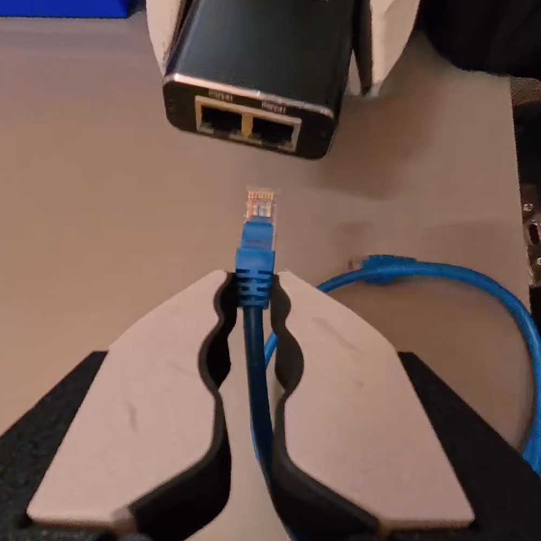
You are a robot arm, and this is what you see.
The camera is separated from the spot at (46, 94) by 12.3 inches.
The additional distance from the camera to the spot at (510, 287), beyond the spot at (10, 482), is 7.9 inches.
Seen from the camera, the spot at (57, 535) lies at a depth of 2.2 inches.
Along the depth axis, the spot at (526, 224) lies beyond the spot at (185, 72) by 7.6 inches.
